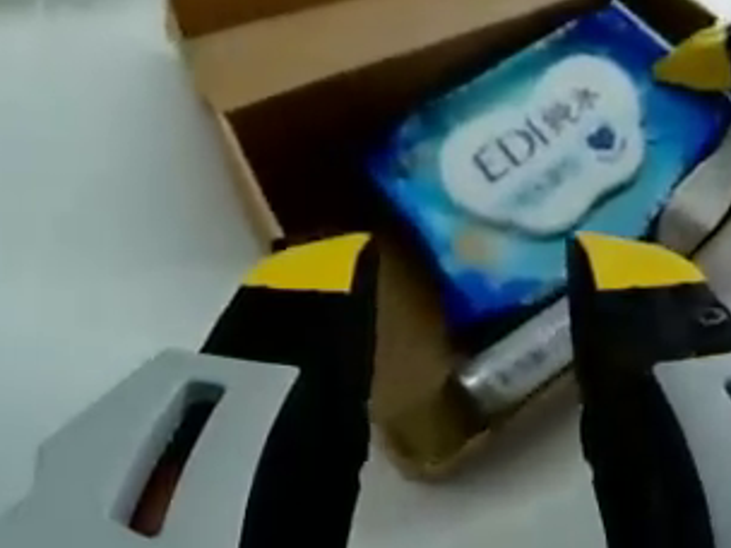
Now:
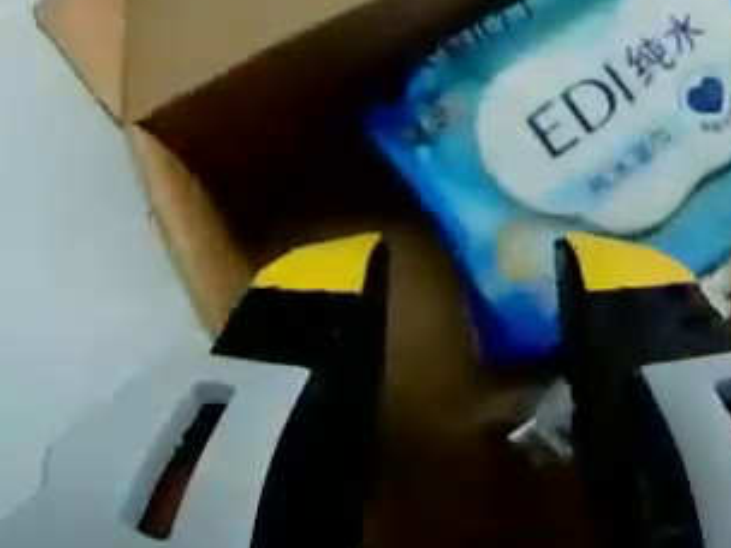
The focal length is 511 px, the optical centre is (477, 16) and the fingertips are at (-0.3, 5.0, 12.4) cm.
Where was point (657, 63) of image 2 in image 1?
[565, 118]
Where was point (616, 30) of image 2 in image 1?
[536, 96]
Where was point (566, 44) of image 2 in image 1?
[500, 107]
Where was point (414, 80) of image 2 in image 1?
[396, 134]
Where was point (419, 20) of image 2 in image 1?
[402, 89]
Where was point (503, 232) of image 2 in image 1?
[457, 232]
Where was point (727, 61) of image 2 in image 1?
[618, 115]
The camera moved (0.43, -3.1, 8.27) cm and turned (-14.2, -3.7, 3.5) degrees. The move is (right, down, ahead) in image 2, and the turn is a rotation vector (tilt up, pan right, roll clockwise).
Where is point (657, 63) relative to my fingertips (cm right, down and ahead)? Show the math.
In image 1: (565, 118)
Lens distortion: small
With the camera's turn undone = (565, 118) rotated by (14.2, 3.7, -3.5) degrees = (600, -16)
Parallax in y = -16 − 63 = -79 px
Pixels from centre = -16 − 16 = -32 px
Depth = (focal length × move down − pixels from centre × move ahead) ÷ parallax = (511 × (-3.1) − (-32) × 8.27) ÷ (-79) = (-1584.1 − (-264.64)) ÷ (-79) = -1319.46 ÷ (-79) = 16.7 cm
Right of the camera ≈ 6.2 cm
Down from the camera ≈ 1.6 cm
Offset = (right, down, depth) − fingertips = (6.2, 1.6, 16.7) − (-0.3, 5.0, 12.4) = (6.5, -3.4, 4.3) cm
Between the fingers? no
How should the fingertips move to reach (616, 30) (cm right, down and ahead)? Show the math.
In image 1: (536, 96)
Lens distortion: small
With the camera's turn undone = (536, 96) rotated by (14.2, 3.7, -3.5) degrees = (570, -36)
Parallax in y = -36 − 30 = -66 px
Pixels from centre = -36 − 16 = -52 px
Depth = (focal length × move down − pixels from centre × move ahead) ÷ parallax = (511 × (-3.1) − (-52) × 8.27) ÷ (-66) = (-1584.1 − (-430.04)) ÷ (-66) = -1154.06 ÷ (-66) = 17.5 cm
Right of the camera ≈ 4.9 cm
Down from the camera ≈ 0.5 cm
Offset = (right, down, depth) − fingertips = (4.9, 0.5, 17.5) − (-0.3, 5.0, 12.4) = (5.2, -4.5, 5.1) cm
Between the fingers? no
